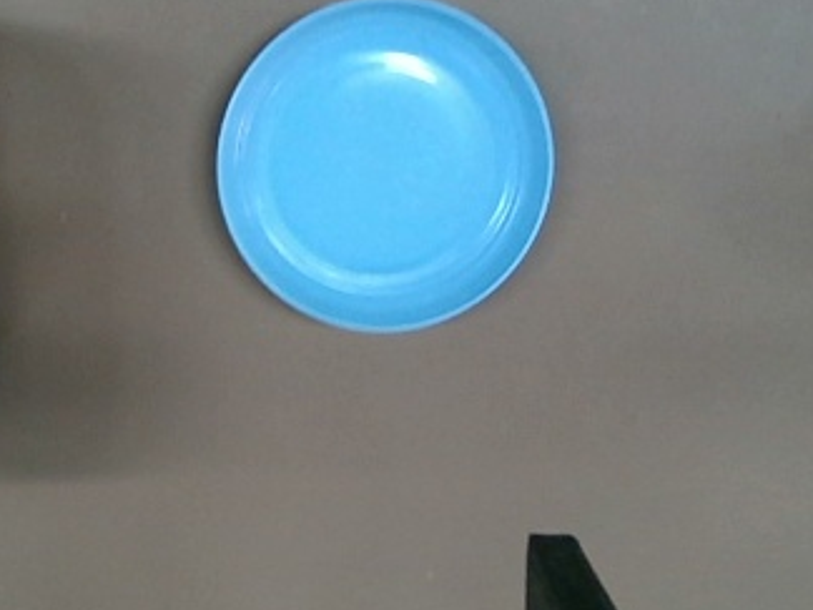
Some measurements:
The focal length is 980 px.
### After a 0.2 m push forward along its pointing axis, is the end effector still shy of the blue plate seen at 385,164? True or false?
True.

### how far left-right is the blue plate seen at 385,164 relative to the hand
0.057 m to the right.

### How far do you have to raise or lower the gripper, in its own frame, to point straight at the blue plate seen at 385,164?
0.043 m up.

